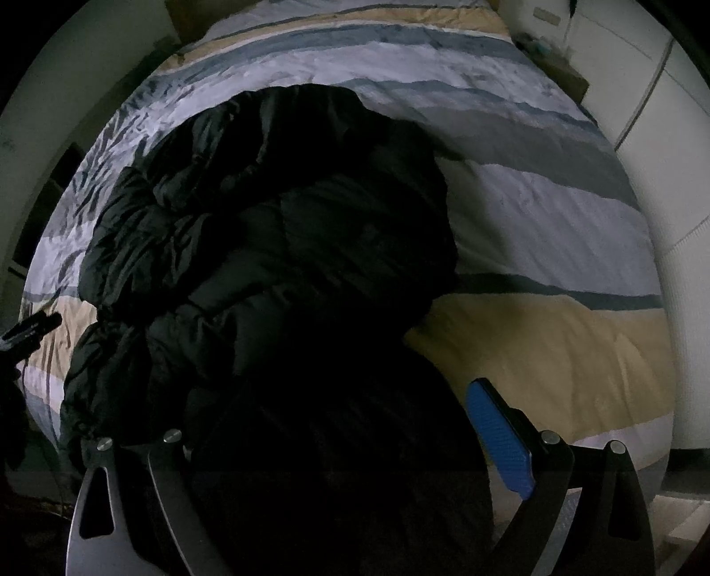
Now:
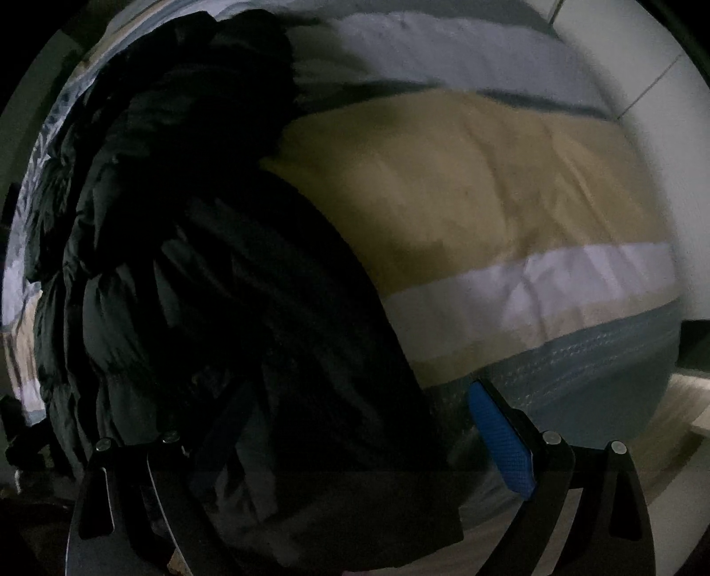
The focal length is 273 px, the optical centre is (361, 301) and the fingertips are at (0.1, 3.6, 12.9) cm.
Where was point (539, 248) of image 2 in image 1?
[584, 438]
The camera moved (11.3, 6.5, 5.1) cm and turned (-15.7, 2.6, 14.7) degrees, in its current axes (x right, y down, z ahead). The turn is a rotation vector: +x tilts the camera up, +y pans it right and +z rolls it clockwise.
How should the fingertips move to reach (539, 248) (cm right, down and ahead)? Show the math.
In image 1: (584, 438)
Lens distortion: too large to triangulate
Depth: about 17.8 cm
Right of the camera: about 13.9 cm
Down from the camera: about -4.2 cm
Offset = (right, down, depth) - fingertips = (13.9, -4.2, 17.8) - (0.1, 3.6, 12.9) = (13.8, -7.8, 4.9) cm
Is that point where the fingertips would close? no
